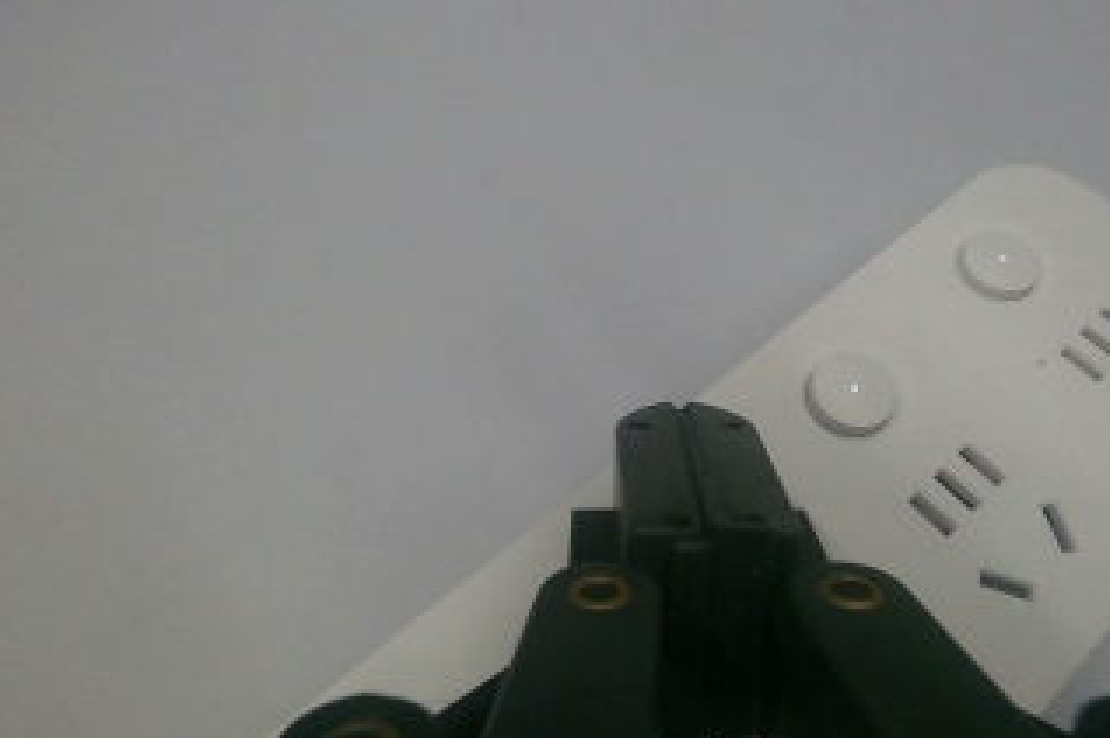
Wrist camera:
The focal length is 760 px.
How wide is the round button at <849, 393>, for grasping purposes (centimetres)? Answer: I'd put it at 1.4cm.
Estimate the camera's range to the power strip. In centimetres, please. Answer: About 12.6cm from the camera.
